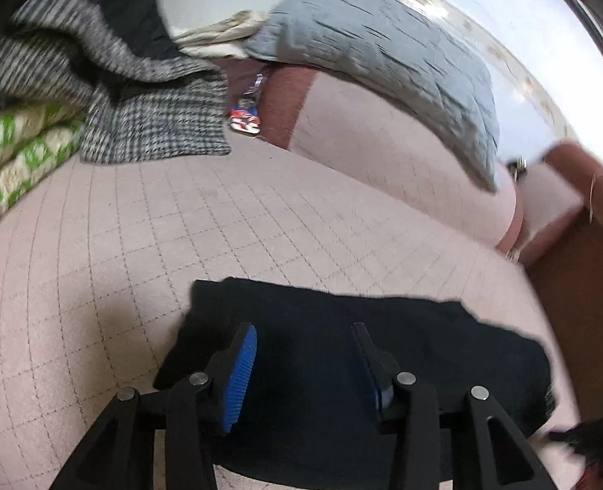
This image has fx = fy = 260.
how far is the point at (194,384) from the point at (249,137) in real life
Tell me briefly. Looks like 0.469 metres.
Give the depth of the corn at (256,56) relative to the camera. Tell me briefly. No corn in view, so I can't say.
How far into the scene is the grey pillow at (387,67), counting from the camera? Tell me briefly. It's roughly 0.391 metres from the lens.
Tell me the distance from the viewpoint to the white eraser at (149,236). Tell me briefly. I can't answer that: there isn't a white eraser in the photo.
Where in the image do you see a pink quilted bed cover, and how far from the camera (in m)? (180,241), 0.224 metres
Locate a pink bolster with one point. (387,150)
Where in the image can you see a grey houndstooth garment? (139,109)
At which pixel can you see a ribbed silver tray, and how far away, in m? I can't find the ribbed silver tray in this picture.
